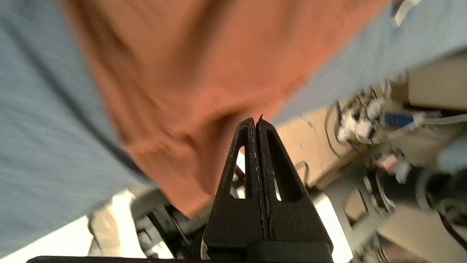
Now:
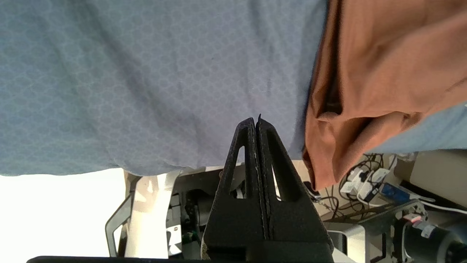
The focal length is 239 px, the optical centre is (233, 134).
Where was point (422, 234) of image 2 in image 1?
[397, 179]
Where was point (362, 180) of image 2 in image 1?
[356, 119]
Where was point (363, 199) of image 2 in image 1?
[365, 137]
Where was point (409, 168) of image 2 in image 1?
[405, 89]
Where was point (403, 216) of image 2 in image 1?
[373, 162]
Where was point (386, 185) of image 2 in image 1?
[386, 113]
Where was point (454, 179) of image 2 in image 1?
[453, 84]
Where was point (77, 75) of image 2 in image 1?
out of view
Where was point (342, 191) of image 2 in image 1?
[340, 137]
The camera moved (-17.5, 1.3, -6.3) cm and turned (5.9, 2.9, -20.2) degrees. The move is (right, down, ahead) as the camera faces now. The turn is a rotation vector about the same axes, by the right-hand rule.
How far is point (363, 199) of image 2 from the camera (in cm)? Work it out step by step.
Match in image 1: (365, 137)
Lens distortion: small
Without the rotation = (365, 137) rotated by (-5.9, -2.9, 20.2) degrees = (339, 204)
Disparity in x = 339 - 363 = -24 px
Pixels from centre = 339 - 233 = 106 px
Depth = (focal length · move right - pixels from centre · move ahead) / disparity = (239 · (-17.5) - 106 · (-6.3)) / (-24) = (-4182.5 - (-667.8)) / (-24) = -3514.7 / (-24) = 146.4 cm
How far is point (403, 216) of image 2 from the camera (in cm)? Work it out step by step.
Match in image 1: (373, 162)
Lens distortion: small
Without the rotation = (373, 162) rotated by (-5.9, -2.9, 20.2) degrees = (339, 231)
Disparity in x = 339 - 403 = -64 px
Pixels from centre = 339 - 233 = 106 px
Depth = (focal length · move right - pixels from centre · move ahead) / disparity = (239 · (-17.5) - 106 · (-6.3)) / (-64) = (-4182.5 - (-667.8)) / (-64) = -3514.7 / (-64) = 54.9 cm
